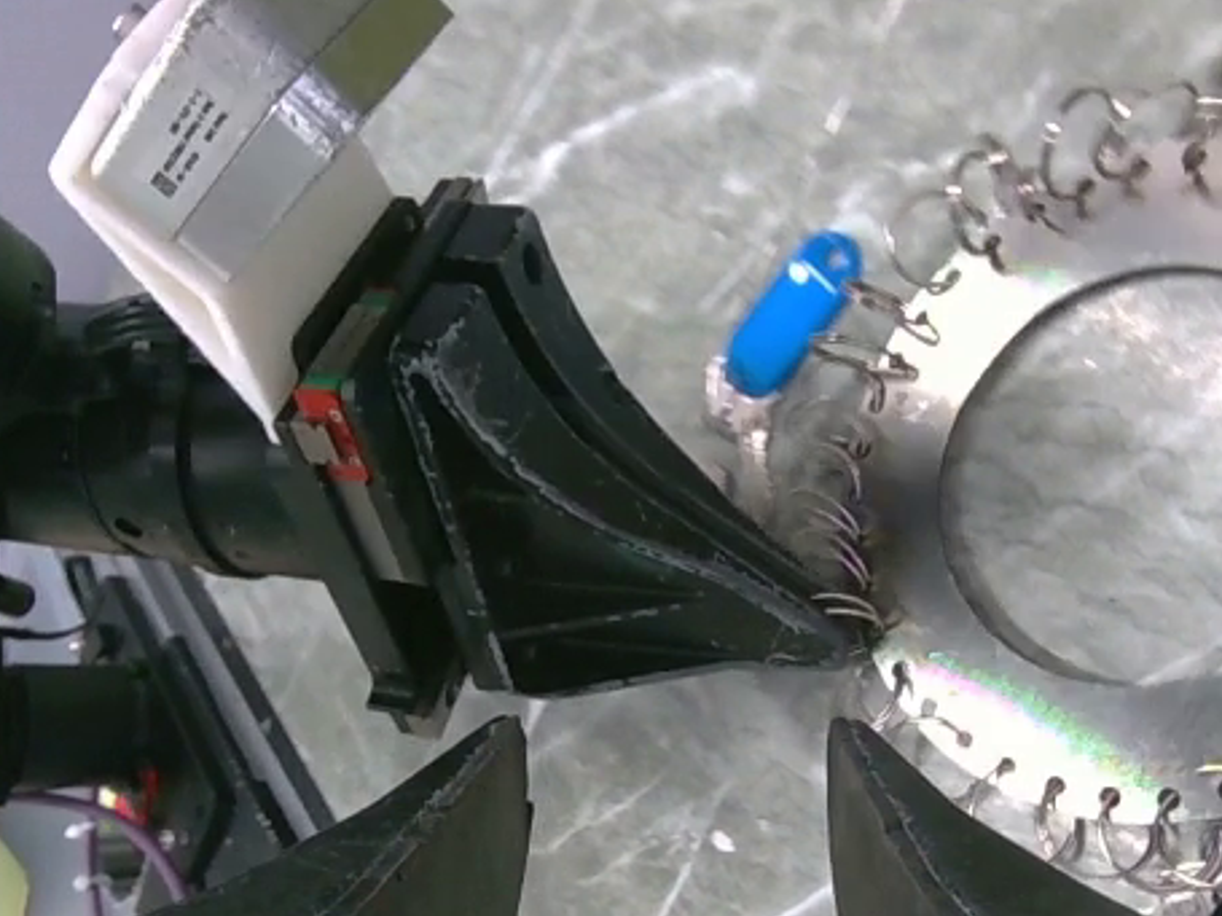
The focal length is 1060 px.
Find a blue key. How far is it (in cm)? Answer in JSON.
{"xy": [772, 345], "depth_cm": 28.1}
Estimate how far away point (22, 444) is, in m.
0.215
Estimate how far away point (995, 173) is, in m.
0.245
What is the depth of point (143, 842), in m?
0.511
